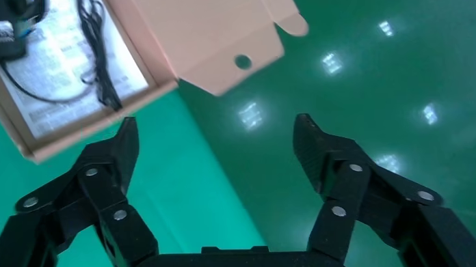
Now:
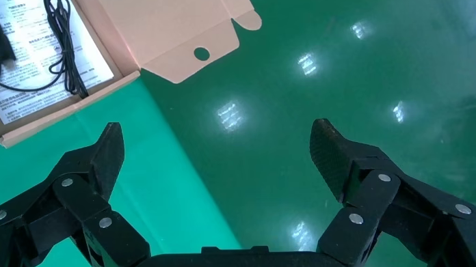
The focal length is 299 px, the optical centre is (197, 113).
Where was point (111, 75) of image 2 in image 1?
[146, 85]
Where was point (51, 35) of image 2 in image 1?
[83, 42]
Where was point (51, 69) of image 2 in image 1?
[83, 78]
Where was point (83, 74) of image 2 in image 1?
[116, 84]
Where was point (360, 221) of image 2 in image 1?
on the gripper
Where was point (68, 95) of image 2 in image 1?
[100, 107]
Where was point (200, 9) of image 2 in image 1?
[241, 12]
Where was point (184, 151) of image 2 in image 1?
[220, 167]
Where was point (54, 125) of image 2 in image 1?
[85, 139]
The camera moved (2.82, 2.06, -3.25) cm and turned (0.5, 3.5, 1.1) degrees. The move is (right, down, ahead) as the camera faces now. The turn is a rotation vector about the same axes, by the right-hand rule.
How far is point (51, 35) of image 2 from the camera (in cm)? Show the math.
Same point in image 1: (83, 42)
Lens distortion: small
Corrected for the turn = (83, 42) rotated by (-0.5, -3.5, -1.1) degrees = (60, 45)
Parallax in y = 45 - 35 = 10 px
Pixels from centre = 45 - 113 = -68 px
Depth = (focal length * move down - pixels from centre * move ahead) / parallax = (299 * 2.06 - (-68) * (-3.25)) / 10 = (615.94 - 221) / 10 = 394.94 / 10 = 39.5 cm
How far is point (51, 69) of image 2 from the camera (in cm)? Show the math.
Same point in image 1: (83, 78)
Lens distortion: small
Corrected for the turn = (83, 78) rotated by (-0.5, -3.5, -1.1) degrees = (61, 82)
Parallax in y = 82 - 69 = 13 px
Pixels from centre = 82 - 113 = -31 px
Depth = (focal length * move down - pixels from centre * move ahead) / parallax = (299 * 2.06 - (-31) * (-3.25)) / 13 = (615.94 - 100.75) / 13 = 515.19 / 13 = 39.6 cm
